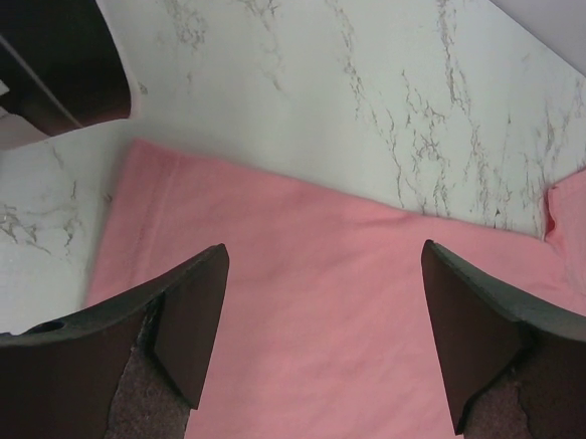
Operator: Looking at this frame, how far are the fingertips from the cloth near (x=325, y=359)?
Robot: ~0.128 metres
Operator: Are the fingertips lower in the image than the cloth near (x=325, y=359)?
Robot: no
